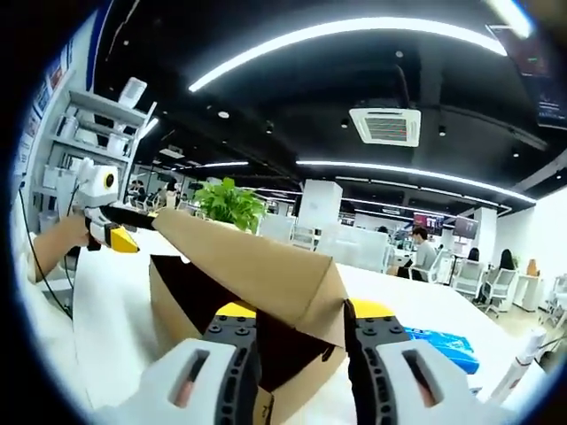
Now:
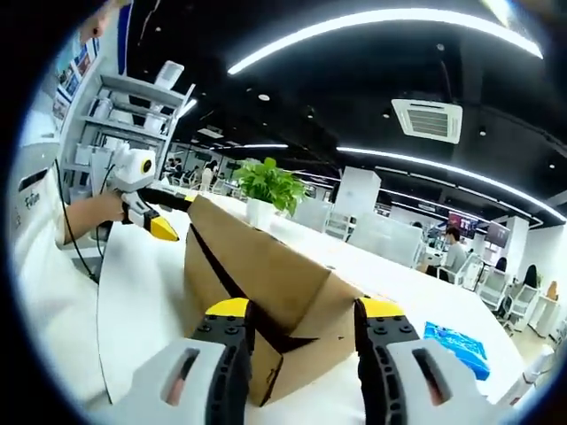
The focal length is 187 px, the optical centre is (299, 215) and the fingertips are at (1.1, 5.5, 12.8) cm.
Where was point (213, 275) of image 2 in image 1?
[177, 310]
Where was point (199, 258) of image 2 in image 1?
[163, 291]
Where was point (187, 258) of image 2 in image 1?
[152, 293]
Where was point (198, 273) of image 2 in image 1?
[164, 308]
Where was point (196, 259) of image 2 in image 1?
[160, 294]
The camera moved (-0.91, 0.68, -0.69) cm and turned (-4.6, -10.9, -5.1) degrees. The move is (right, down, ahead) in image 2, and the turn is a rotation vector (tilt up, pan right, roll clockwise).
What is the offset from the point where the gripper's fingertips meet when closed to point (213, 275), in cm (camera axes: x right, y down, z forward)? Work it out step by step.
In image 1: (177, 310)
Lens distortion: too large to triangulate
Estimated depth ≈ 17.4 cm
Right of the camera ≈ -8.9 cm
Down from the camera ≈ 6.3 cm
From the fingertips = (right, down, depth) − fingertips = (-8.9, 6.3, 17.4) − (1.1, 5.5, 12.8) = (-10.0, 0.8, 4.6) cm
Would the fingertips close on that exact spot? no
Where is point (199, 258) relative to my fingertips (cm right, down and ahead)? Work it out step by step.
In image 1: (163, 291)
Lens distortion: too large to triangulate
Estimated depth ≈ 21.9 cm
Right of the camera ≈ -13.2 cm
Down from the camera ≈ 5.6 cm
From the fingertips = (right, down, depth) − fingertips = (-13.2, 5.6, 21.9) − (1.1, 5.5, 12.8) = (-14.3, 0.1, 9.1) cm
Would the fingertips close on that exact spot? no
